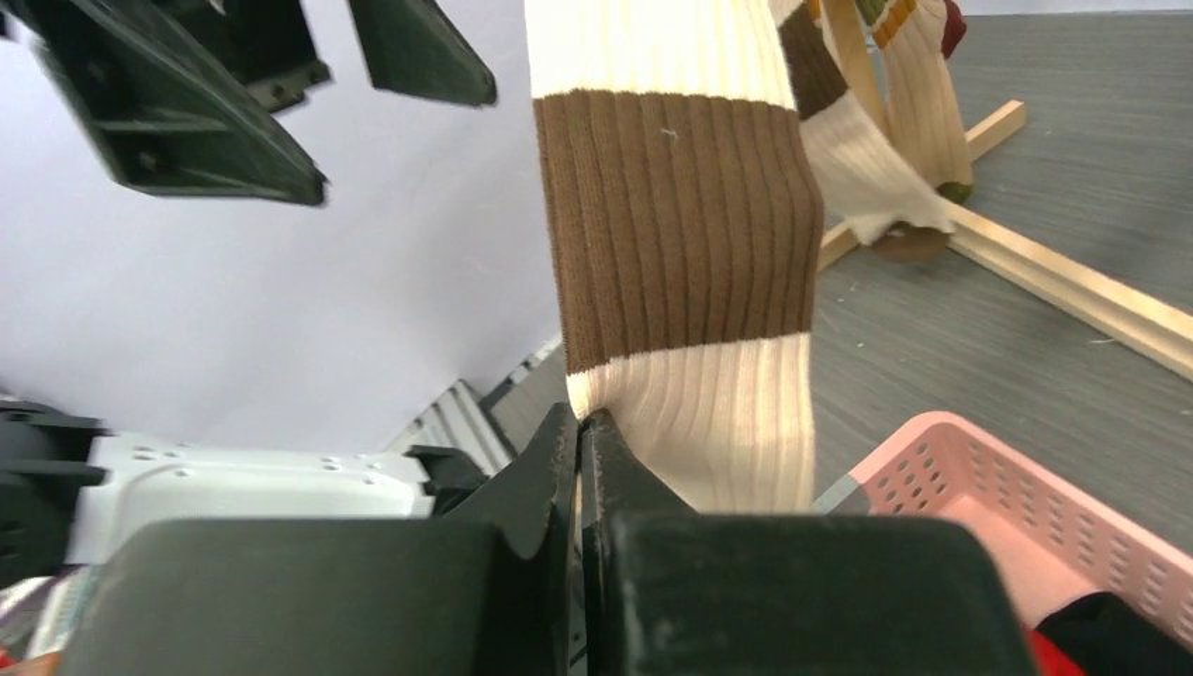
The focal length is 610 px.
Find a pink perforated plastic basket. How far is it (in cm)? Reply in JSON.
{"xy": [946, 472], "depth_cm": 36.3}
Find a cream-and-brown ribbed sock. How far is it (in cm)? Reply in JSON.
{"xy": [685, 214], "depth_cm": 13.6}
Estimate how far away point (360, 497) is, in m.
0.404
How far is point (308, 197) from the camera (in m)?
0.196
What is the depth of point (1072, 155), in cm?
50.0
